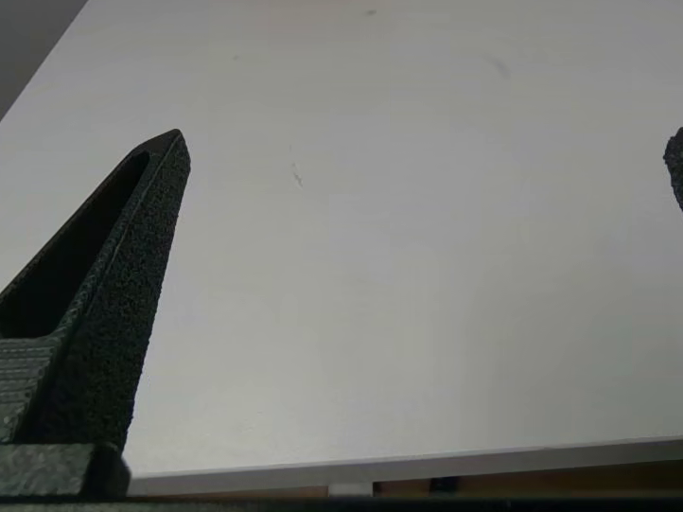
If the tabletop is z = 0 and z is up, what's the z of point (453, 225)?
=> Its height is 0.0 cm.
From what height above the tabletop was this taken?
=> The camera is at 21.7 cm.
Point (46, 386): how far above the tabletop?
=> Its height is 15.8 cm.
